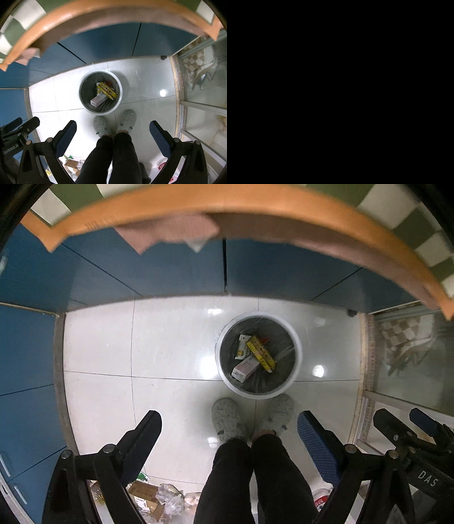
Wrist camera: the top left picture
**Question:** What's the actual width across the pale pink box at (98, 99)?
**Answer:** 5.8cm

